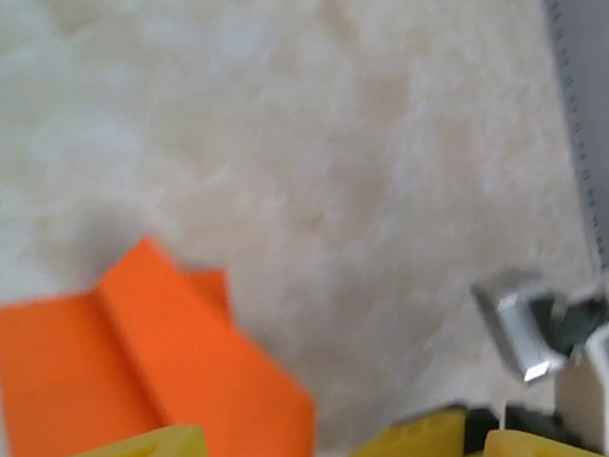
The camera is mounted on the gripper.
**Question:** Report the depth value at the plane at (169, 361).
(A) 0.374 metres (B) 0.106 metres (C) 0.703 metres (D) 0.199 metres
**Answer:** D

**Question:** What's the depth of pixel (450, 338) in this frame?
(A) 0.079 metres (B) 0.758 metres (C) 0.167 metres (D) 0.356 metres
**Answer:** D

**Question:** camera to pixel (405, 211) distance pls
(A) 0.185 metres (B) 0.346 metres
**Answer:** B

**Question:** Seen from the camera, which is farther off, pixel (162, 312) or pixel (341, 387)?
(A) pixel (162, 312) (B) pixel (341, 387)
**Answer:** B

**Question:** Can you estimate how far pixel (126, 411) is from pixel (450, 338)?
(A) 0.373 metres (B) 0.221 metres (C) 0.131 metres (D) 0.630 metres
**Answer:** B

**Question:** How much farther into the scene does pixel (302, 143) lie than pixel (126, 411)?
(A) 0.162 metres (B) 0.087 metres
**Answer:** B

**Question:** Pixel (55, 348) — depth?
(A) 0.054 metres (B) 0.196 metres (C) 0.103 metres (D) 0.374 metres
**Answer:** B

